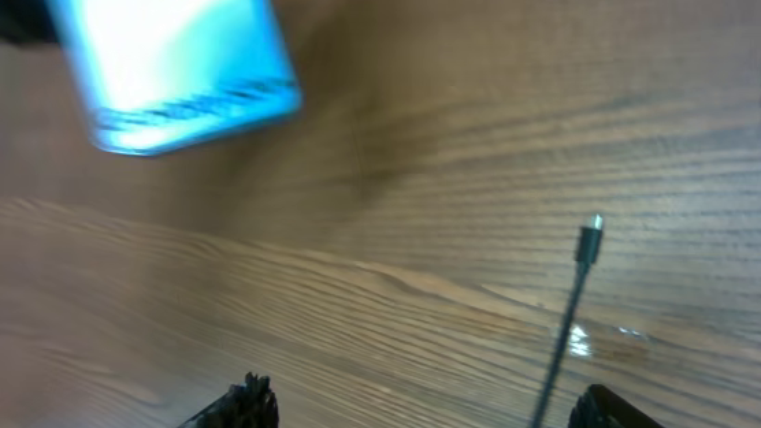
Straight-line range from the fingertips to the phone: 165 mm.
